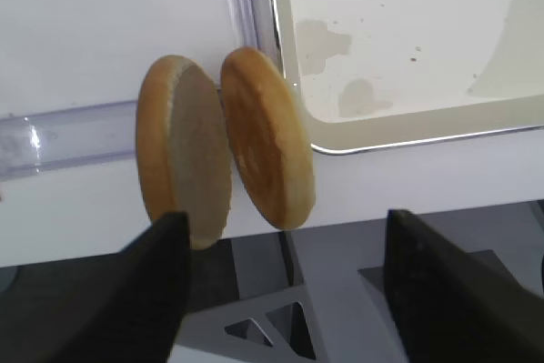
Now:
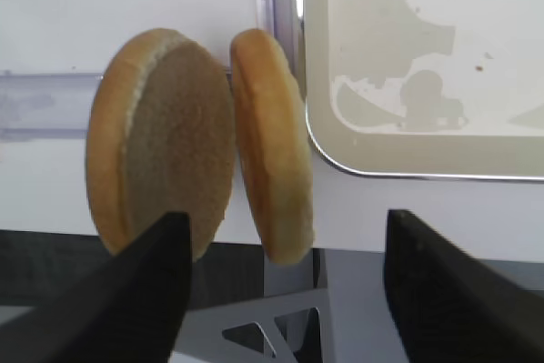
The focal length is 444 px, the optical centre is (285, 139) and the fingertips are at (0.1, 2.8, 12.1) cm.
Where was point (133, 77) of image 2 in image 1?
[165, 92]
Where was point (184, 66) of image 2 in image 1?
[192, 83]
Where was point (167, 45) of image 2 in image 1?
[182, 66]
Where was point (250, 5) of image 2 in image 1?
[227, 32]
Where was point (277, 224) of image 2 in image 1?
[289, 188]
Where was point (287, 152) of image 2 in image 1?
[293, 131]
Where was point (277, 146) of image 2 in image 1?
[284, 127]
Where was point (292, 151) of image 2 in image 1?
[296, 130]
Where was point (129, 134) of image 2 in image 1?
[169, 134]
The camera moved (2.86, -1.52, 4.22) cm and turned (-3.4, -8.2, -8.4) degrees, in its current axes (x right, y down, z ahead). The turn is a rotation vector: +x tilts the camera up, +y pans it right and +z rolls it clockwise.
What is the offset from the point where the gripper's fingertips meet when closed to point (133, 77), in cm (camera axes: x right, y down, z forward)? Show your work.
In image 1: (165, 92)
Lens distortion: small
With the camera's turn undone = (165, 92) rotated by (3.4, 8.2, 8.4) degrees = (240, 55)
Parallax in x = 240 - 133 = 107 px
Pixels from centre = 240 - 285 = -45 px
Depth = (focal length · move right - pixels from centre · move ahead) / parallax = (444 · 2.86 - (-45) · 4.22) / 107 = (1269.84 - (-189.9)) / 107 = 1459.74 / 107 = 13.6 cm
Right of the camera = (x - centre x) · depth / focal length = (133 - 285) · 13.6 / 444 = -4.7 cm
Down from the camera = (y - centre y) · depth / focal length = (77 - 139) · 13.6 / 444 = -1.9 cm
From the fingertips = (right, down, depth) - fingertips = (-4.7, -1.9, 13.6) - (0.1, 2.8, 12.1) = (-4.8, -4.7, 1.5) cm
Between the fingers? no
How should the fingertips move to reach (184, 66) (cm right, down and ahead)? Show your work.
In image 1: (192, 83)
Lens distortion: small
With the camera's turn undone = (192, 83) rotated by (3.4, 8.2, 8.4) degrees = (267, 49)
Parallax in x = 267 - 184 = 83 px
Pixels from centre = 267 - 285 = -18 px
Depth = (focal length · move right - pixels from centre · move ahead) / parallax = (444 · 2.86 - (-18) · 4.22) / 83 = (1269.84 - (-75.96)) / 83 = 1345.8 / 83 = 16.2 cm
Right of the camera = (x - centre x) · depth / focal length = (184 - 285) · 16.2 / 444 = -3.7 cm
Down from the camera = (y - centre y) · depth / focal length = (66 - 139) · 16.2 / 444 = -2.7 cm
From the fingertips = (right, down, depth) - fingertips = (-3.7, -2.7, 16.2) - (0.1, 2.8, 12.1) = (-3.8, -5.5, 4.1) cm
Between the fingers? no
